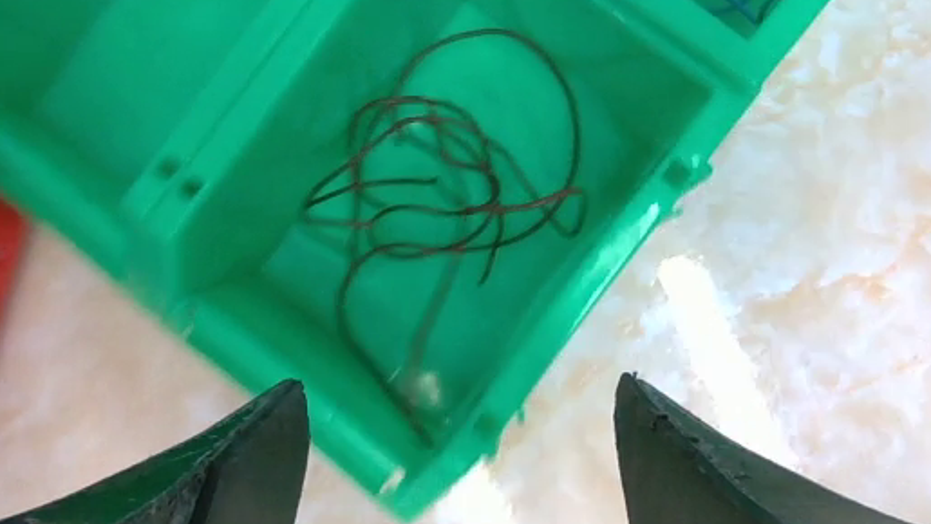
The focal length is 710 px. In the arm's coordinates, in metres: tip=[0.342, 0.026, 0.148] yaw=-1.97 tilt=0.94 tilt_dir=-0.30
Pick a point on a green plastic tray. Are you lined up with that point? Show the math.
Green plastic tray: at (120, 20)
Where the gripper would land if it went straight down: (490, 378)
Error right in the picture: about -0.163 m
Error up in the picture: about 0.142 m
Picture right, in the arm's axes = (cos(yaw), sin(yaw)) = (cos(-1.97), sin(-1.97)) = (-0.389, -0.921)
Picture up, in the arm's axes = (-sin(yaw), cos(yaw)) = (0.921, -0.389)
Move = error right * picture right + error up * picture up = -0.163 * (-0.389, -0.921) + 0.142 * (0.921, -0.389) = (0.194, 0.095) m
Target = tip + move = (0.342, 0.026) + (0.194, 0.095) = (0.536, 0.121) m
Distance to move = sqrt(0.194^2 + 0.095^2) = 0.216 m
Lined up (within 0.02 m)? 0.216 >= 0.02, so no
